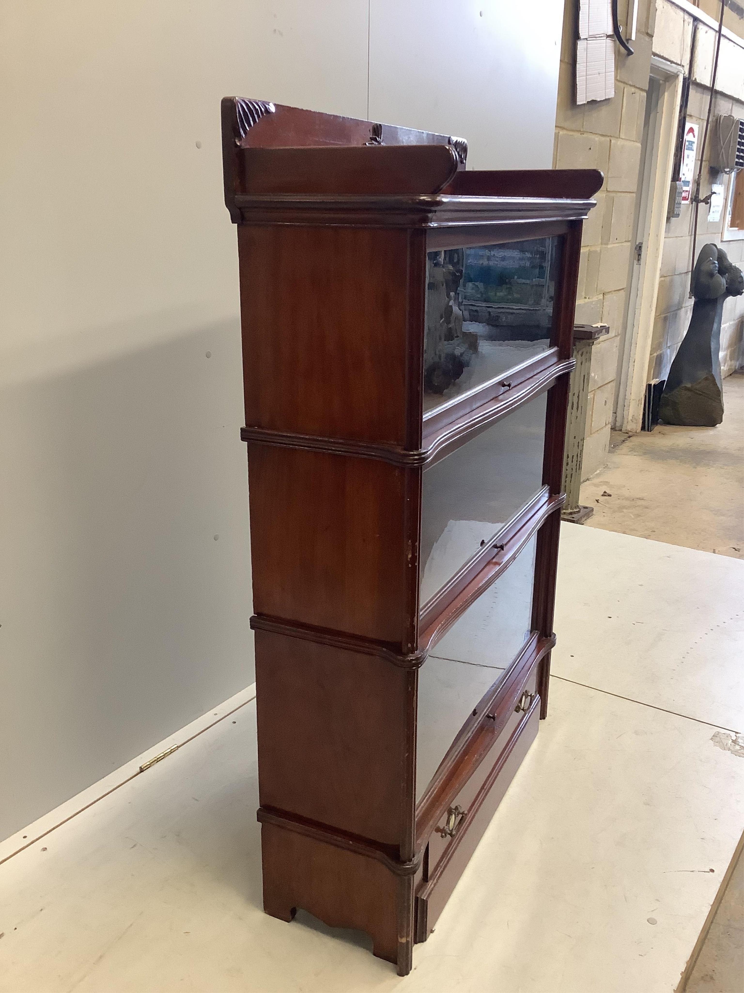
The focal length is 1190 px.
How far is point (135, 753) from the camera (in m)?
2.573
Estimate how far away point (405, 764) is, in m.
1.953
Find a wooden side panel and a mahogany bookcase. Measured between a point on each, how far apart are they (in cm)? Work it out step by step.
Wooden side panel: at (333, 736), depth ≈ 201.5 cm
Mahogany bookcase: at (395, 497), depth ≈ 184.1 cm
Gap in the image plane ≈ 41.6 cm
Depth gap = 201.5 − 184.1 = 17.4 cm
Total distance = √(gap in the image plane² + depth gap²) = √(41.6² + 17.4²) = 45.1 cm
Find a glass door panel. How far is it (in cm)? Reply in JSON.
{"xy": [471, 661], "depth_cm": 230.2}
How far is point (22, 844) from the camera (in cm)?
231.2
